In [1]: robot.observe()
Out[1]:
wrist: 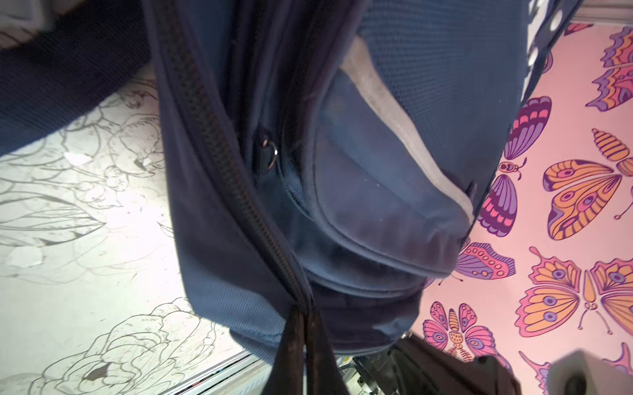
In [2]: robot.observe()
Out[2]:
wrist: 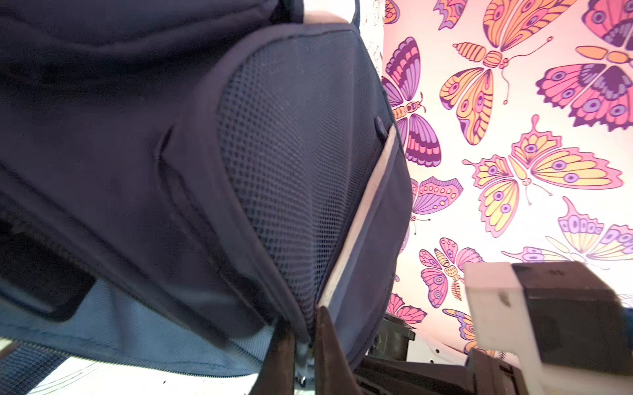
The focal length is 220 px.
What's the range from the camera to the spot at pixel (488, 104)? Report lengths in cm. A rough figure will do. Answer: Approximately 53 centimetres
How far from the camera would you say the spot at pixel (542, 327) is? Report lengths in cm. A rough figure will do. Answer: Approximately 9 centimetres
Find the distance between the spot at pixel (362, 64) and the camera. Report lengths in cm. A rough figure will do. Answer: Approximately 16 centimetres
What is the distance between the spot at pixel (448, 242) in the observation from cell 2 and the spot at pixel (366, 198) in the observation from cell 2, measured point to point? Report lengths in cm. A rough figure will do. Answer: Approximately 63 centimetres
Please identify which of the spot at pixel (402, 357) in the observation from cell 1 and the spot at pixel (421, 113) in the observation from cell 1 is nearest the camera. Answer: The spot at pixel (421, 113) in the observation from cell 1
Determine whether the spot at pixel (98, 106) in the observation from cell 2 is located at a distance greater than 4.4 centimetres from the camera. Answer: Yep
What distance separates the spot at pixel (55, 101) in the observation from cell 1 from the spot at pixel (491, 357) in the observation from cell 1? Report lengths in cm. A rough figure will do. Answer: Approximately 32 centimetres
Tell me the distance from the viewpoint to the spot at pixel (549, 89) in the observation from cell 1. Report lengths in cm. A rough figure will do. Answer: Approximately 53 centimetres
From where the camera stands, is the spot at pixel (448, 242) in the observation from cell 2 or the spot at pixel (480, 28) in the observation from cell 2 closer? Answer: The spot at pixel (480, 28) in the observation from cell 2
